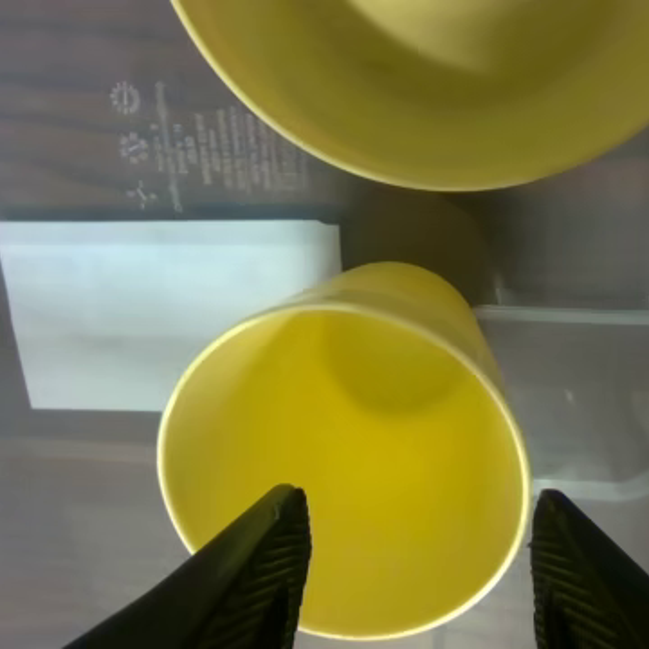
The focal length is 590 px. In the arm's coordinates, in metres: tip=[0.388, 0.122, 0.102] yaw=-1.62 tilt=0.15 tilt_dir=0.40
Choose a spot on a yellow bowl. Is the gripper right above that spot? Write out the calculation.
Yellow bowl: at (451, 96)
Spot straight below the gripper: (435, 336)
Offset right in the picture ≈ 0.003 m
Offset up in the picture ≈ 0.074 m
Picture right, in the arm's axes = (cos(yaw), sin(yaw)) = (cos(-1.62), sin(-1.62)) = (-0.049, -0.999)
Picture up, in the arm's axes = (-sin(yaw), cos(yaw)) = (0.999, -0.049)
Move = offset right * picture right + offset up * picture up = 0.003 * (-0.049, -0.999) + 0.074 * (0.999, -0.049) = (0.074, -0.007) m
Target = tip + move = (0.388, 0.122) + (0.074, -0.007) = (0.462, 0.115) m
Length of the move = sqrt(0.074^2 + (-0.007)^2) = 0.074 m
Lined up (within 0.02 m)? 0.074 >= 0.02, so no
